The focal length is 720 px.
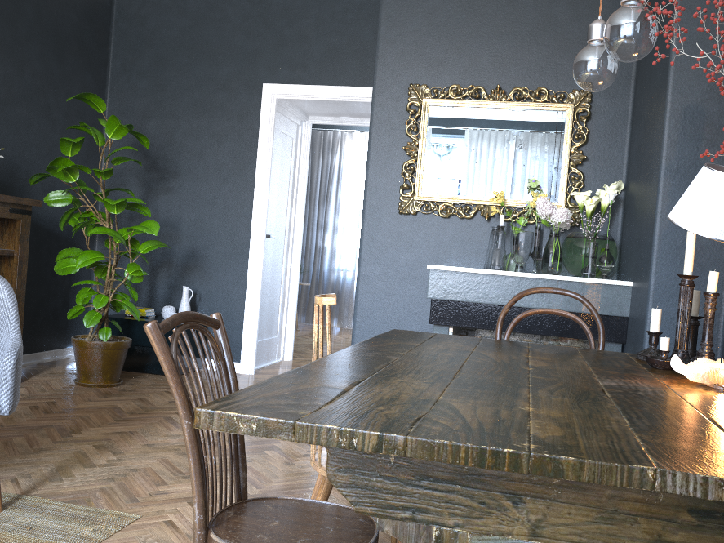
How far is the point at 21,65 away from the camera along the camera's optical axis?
16.5 ft

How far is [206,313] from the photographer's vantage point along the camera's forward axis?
5816 millimetres

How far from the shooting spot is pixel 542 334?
3.55m

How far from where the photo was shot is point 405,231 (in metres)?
4.31

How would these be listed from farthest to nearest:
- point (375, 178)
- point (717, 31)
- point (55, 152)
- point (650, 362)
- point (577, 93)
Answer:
point (55, 152), point (375, 178), point (577, 93), point (650, 362), point (717, 31)

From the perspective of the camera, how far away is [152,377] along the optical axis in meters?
5.22

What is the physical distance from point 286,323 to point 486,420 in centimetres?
554

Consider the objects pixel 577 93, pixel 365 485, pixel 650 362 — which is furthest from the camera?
pixel 577 93

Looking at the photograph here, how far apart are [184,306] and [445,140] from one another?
8.15 feet

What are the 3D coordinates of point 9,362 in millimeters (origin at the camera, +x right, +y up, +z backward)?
(-1154, -300, -2393)

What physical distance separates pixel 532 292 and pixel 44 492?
6.51 ft

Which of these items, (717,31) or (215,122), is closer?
(717,31)

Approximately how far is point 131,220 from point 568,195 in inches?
141

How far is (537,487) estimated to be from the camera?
1117 mm

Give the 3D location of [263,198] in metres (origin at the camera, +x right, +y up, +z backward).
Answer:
(-0.77, 0.57, -5.68)

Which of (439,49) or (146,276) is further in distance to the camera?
(146,276)

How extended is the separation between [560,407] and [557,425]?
168mm

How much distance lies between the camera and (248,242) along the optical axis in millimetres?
5738

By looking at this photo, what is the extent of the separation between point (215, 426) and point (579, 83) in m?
1.26

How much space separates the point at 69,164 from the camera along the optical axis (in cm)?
470

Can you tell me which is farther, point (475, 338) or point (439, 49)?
point (439, 49)

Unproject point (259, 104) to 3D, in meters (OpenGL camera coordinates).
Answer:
(-0.80, 1.31, -5.72)

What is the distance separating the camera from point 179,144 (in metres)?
5.87
